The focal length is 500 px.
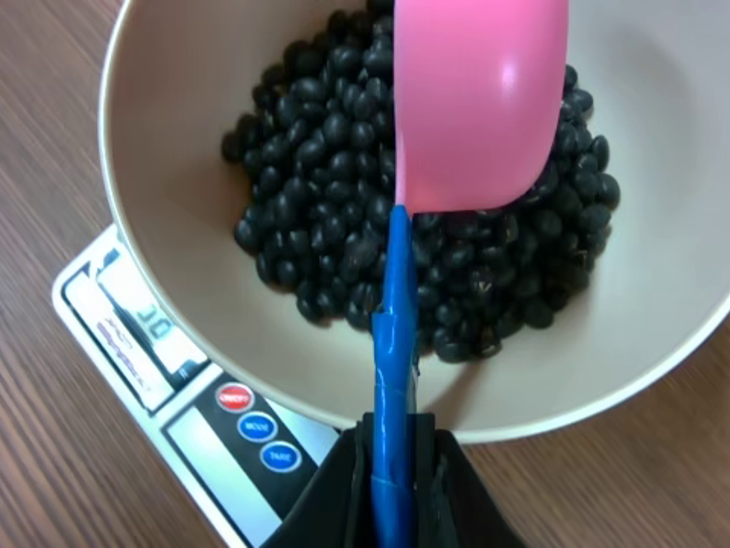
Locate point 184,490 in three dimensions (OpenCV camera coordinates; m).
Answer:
(-0.074, 0.090, 0.209)

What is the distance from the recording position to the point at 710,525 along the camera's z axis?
185mm

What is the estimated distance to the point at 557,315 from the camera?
0.520ft

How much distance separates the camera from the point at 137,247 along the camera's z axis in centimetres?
12.1

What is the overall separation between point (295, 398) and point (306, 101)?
4.13 inches

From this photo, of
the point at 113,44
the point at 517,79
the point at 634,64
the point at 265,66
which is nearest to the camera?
the point at 517,79

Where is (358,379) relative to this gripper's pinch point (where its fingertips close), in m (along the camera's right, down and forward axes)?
(-0.008, -0.005, 0.043)

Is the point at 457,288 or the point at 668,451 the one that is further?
the point at 668,451

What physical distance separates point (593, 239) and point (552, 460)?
0.094 m

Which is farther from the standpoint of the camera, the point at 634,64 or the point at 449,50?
the point at 634,64

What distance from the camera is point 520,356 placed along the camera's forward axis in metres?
0.149

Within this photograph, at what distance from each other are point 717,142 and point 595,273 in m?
0.052

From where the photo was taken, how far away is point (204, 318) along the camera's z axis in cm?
12.4

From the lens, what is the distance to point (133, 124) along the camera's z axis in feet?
0.443

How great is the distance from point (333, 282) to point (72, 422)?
0.461 ft

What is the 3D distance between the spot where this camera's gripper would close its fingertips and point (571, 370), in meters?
0.057

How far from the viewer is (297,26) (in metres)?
0.178

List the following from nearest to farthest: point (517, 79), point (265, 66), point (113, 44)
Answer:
point (517, 79) → point (113, 44) → point (265, 66)

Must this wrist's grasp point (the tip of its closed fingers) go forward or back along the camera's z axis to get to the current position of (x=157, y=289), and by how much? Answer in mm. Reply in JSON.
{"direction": "forward", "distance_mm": 22}

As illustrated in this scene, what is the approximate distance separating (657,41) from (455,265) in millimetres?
91

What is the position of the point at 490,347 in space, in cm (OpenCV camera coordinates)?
(4.1, 2.4, 15.6)

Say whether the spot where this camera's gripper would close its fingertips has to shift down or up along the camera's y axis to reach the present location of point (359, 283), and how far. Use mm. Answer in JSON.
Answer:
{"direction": "up", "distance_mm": 31}

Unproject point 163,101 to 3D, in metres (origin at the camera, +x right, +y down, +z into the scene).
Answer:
(-0.058, -0.050, 0.146)

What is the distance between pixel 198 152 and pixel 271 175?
2.4 centimetres

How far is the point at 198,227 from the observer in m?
0.152

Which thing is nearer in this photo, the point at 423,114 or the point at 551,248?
the point at 423,114

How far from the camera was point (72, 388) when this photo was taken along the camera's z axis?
22.2 centimetres
